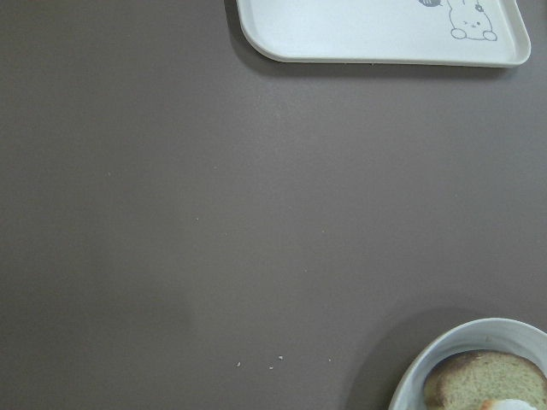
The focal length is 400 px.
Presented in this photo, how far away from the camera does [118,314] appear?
24.1 cm

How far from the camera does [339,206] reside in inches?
12.07

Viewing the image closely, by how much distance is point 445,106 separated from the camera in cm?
36.7

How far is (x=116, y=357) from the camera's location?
0.771 feet

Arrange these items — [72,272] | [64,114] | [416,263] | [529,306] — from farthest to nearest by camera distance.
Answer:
[529,306] → [416,263] → [64,114] → [72,272]

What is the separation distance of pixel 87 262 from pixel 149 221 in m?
0.044

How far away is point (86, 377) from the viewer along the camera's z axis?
0.228 m

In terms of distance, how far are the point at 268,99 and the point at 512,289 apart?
0.258m

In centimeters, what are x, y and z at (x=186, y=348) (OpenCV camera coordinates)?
(-5.4, 8.8, 24.8)

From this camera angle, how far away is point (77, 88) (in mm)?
271

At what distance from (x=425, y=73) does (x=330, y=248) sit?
0.200 m

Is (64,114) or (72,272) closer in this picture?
(72,272)

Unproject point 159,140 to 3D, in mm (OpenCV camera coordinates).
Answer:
(-80, -47, 278)

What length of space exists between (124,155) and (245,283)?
119 millimetres

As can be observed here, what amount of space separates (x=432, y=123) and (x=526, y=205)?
11.6 cm

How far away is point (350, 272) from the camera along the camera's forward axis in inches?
11.59

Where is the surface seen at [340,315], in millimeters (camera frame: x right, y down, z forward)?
(47, 77, 283)

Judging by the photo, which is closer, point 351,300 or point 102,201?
point 102,201

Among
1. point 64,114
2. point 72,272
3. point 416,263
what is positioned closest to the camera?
point 72,272

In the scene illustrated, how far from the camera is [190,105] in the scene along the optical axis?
0.292 m

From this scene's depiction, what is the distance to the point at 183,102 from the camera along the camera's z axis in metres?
0.291

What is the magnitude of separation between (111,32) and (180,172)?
0.118 meters

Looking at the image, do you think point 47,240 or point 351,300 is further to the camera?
point 351,300
